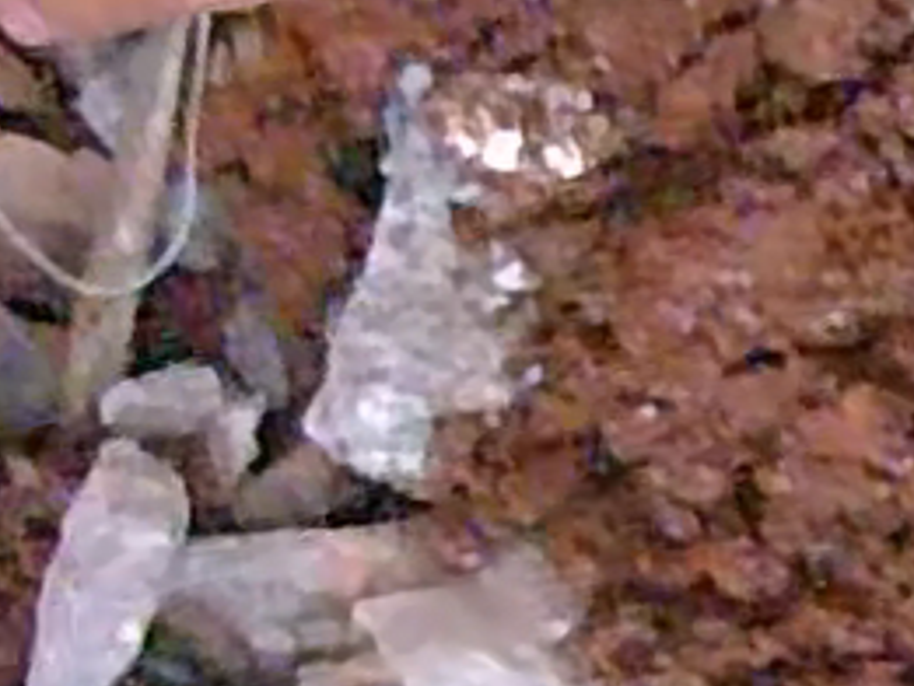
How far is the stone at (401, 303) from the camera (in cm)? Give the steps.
Endpoints: (433, 72), (331, 458)
True span ≈ 8.5 cm
Span in pixels = sqrt((433 - 331)^2 + (458 - 72)^2) = 399 px
Focal length ≈ 2040 px
Distance from the camera = focal length * true span / span in pixels = 2040 * 8.5 / 399 = 43.5 cm
